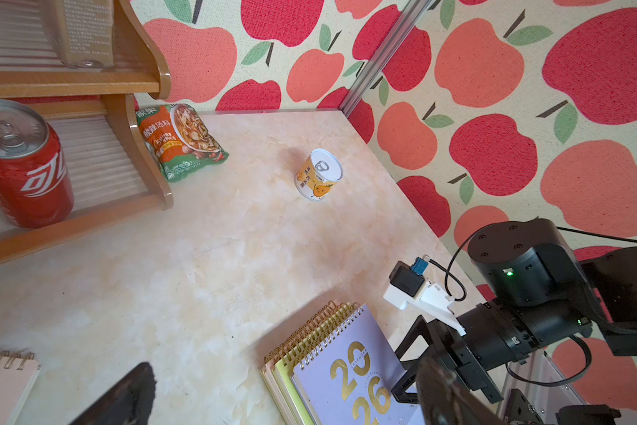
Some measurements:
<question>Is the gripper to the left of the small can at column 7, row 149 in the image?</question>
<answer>nope</answer>
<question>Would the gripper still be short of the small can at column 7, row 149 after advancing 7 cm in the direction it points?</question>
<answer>yep</answer>
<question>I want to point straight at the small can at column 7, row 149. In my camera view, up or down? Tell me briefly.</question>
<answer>In the picture, up.</answer>
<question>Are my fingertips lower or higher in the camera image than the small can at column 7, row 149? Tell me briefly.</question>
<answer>The fingertips are lower in the camera image.</answer>
